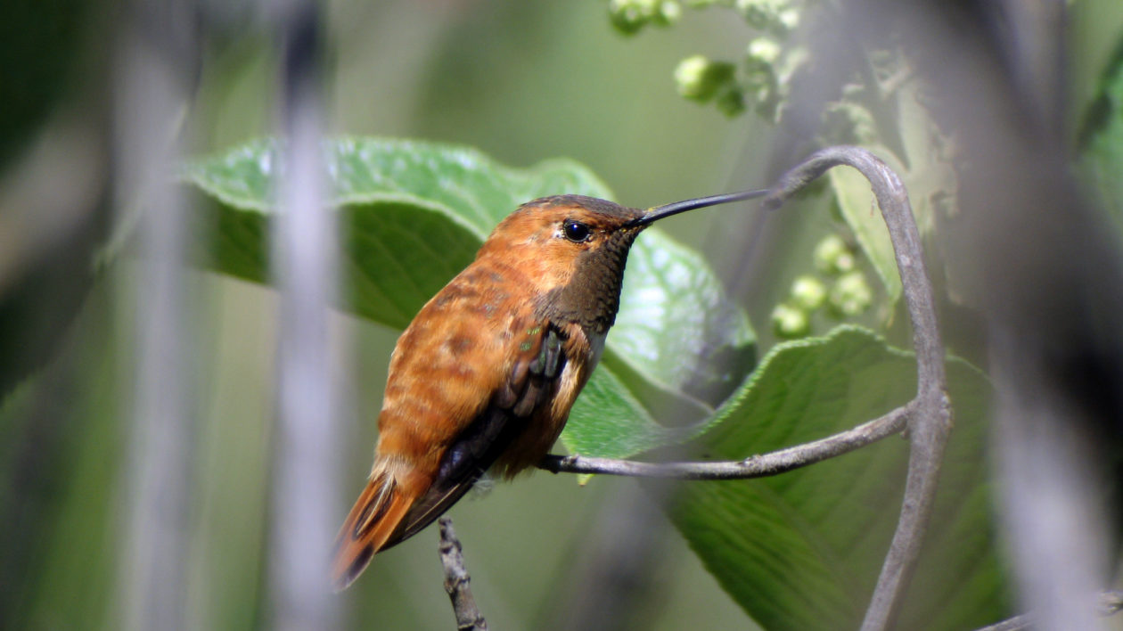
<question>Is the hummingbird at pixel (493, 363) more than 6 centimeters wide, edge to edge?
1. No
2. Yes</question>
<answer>1.</answer>
